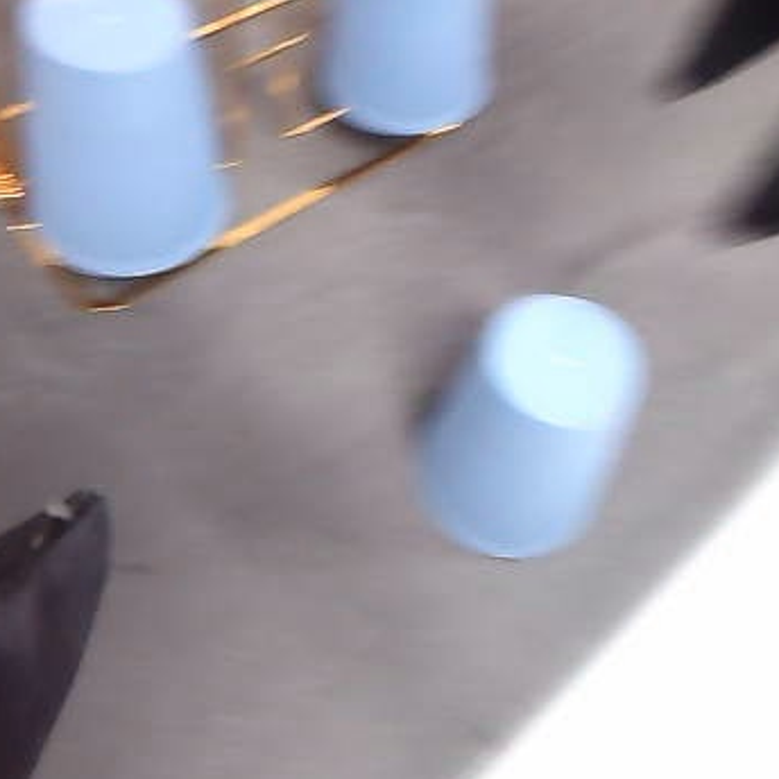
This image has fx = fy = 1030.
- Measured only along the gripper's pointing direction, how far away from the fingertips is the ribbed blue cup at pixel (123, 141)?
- 274 millimeters
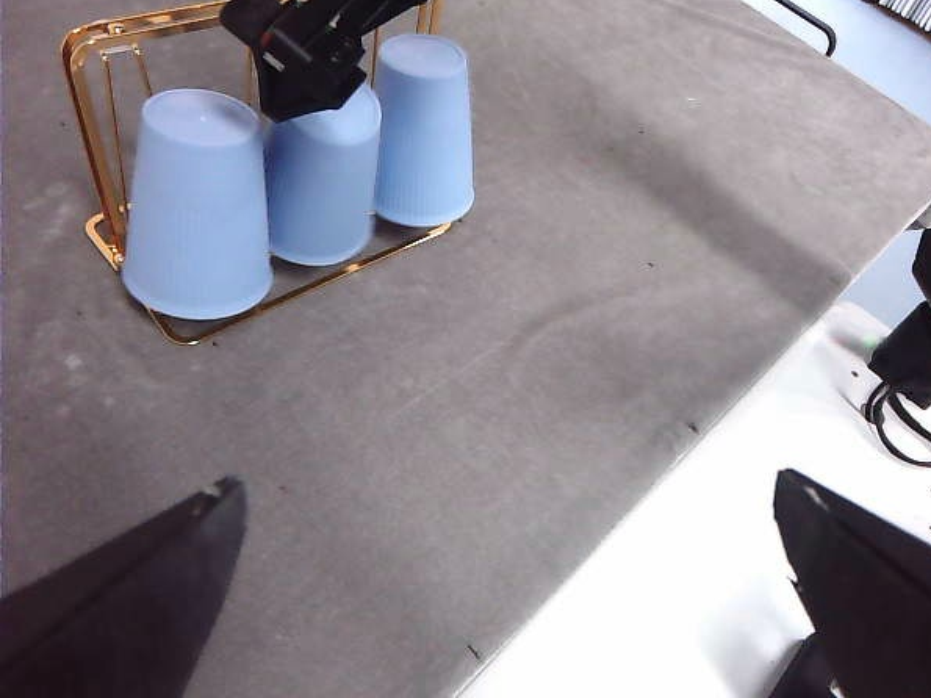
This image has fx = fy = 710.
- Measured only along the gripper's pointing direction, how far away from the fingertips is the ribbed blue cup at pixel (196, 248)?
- 269 millimeters
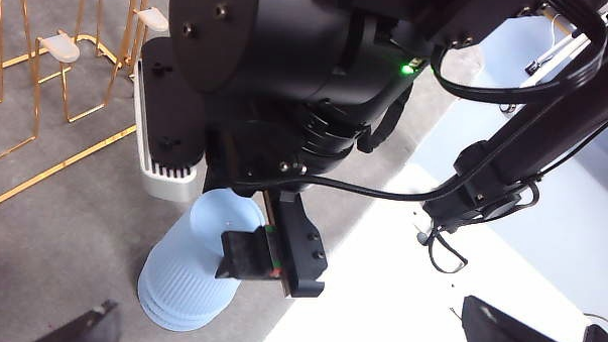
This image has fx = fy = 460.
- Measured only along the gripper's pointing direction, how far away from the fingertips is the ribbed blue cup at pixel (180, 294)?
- 219 millimeters
